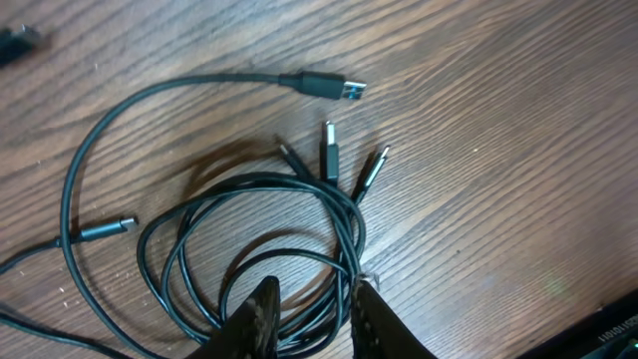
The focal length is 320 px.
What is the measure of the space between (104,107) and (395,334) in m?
0.188

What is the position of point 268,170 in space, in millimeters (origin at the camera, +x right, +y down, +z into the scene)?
(-33, -6, 205)

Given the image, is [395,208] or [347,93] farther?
[395,208]

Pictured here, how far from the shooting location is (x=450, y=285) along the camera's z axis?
0.876 ft

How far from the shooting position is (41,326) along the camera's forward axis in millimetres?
208

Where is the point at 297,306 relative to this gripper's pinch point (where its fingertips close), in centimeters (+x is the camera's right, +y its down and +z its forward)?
(-1.6, 6.1, 14.8)

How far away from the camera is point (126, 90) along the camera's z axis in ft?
0.575

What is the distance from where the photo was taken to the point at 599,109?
0.241 m

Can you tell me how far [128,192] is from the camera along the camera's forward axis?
0.192 meters

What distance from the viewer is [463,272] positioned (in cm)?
26.6

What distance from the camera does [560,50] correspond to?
0.219m

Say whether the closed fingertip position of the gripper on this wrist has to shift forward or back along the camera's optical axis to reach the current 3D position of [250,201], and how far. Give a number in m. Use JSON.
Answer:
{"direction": "forward", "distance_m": 0.114}

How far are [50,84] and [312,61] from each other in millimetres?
140

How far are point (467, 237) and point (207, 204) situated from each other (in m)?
0.196

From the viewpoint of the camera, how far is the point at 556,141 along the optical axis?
242mm

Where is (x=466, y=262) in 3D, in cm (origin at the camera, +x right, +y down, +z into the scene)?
(11.9, 6.7, 26.3)

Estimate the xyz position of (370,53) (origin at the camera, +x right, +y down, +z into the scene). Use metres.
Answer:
(0.030, -0.076, 0.195)

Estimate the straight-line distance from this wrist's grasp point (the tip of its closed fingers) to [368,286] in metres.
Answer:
0.017

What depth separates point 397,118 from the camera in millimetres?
211

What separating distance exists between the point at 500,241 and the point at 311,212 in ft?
0.532

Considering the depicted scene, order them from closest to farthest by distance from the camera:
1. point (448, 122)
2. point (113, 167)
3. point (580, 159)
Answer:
point (113, 167)
point (448, 122)
point (580, 159)

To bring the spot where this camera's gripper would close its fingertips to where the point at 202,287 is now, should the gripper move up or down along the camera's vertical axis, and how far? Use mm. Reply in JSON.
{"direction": "down", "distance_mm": 40}

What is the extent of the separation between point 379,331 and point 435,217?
19.4cm

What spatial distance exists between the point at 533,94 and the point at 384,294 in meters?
0.184

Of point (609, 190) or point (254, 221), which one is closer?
point (254, 221)

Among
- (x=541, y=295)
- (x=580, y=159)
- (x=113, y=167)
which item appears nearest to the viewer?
(x=113, y=167)
